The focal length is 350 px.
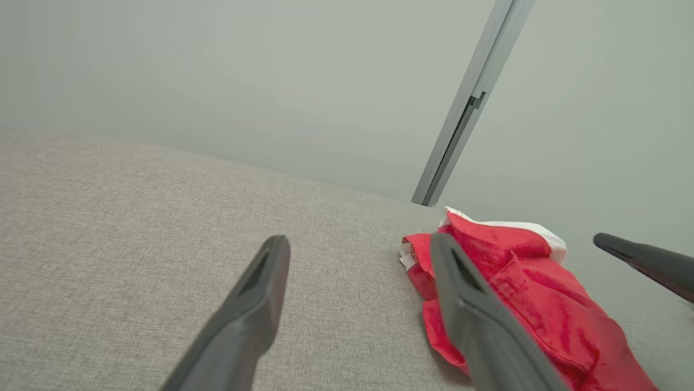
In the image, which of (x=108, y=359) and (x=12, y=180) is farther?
(x=12, y=180)

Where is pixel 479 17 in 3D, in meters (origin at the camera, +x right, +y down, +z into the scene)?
(0.243, -0.328, 0.662)

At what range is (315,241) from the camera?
31.7 cm

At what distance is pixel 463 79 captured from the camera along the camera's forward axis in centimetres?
71.0

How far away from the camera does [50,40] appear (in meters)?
0.595

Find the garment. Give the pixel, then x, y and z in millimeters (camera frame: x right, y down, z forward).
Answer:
(541, 305), at (136, 78, 238)

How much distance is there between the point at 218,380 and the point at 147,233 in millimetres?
246

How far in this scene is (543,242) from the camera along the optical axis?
12.21 inches

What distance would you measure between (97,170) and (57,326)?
0.195 meters

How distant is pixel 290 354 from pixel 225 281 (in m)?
0.073

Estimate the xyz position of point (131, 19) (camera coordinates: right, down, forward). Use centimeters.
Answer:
(-35.0, -28.4, 59.9)

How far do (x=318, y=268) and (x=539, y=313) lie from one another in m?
0.166

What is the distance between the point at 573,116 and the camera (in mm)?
755

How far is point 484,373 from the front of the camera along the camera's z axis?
65 millimetres

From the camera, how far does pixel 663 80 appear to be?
72.6 centimetres

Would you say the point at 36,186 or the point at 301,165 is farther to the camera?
the point at 301,165

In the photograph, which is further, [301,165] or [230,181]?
[301,165]

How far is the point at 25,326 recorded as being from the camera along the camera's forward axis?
18.4cm
